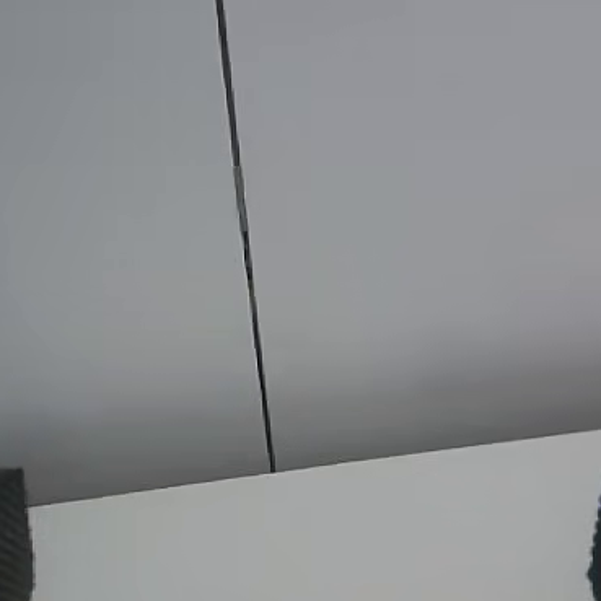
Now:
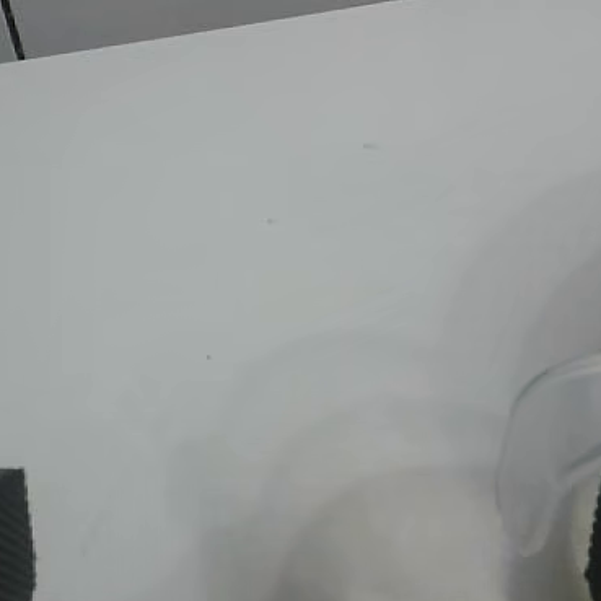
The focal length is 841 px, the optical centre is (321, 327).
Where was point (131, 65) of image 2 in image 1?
[345, 481]
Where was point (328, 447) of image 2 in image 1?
out of view
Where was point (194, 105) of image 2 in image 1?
[385, 524]
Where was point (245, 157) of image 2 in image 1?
[415, 578]
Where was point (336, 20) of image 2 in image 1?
[480, 452]
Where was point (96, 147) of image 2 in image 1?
[325, 556]
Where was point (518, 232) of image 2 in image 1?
out of view
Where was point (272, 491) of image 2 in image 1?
out of view
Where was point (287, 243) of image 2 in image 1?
out of view
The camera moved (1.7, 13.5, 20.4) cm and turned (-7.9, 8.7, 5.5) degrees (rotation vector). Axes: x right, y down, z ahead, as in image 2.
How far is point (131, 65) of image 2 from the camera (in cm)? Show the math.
In image 1: (345, 481)
Lens distortion: small
With the camera's turn undone = (345, 481) rotated by (7.9, -8.7, -5.5) degrees = (226, 367)
Parallax in y = 367 - 65 = 302 px
Pixels from centre = 367 - 327 = 40 px
Depth = (focal length · move down - pixels from centre · move ahead) / parallax = (841 · 13.5 - 40 · 20.4) / 302 = (11353.5 - 816) / 302 = 10537.5 / 302 = 34.9 cm
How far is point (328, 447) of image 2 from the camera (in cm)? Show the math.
In image 1: out of view, so can't triangulate
Depth ≈ 21.0 cm
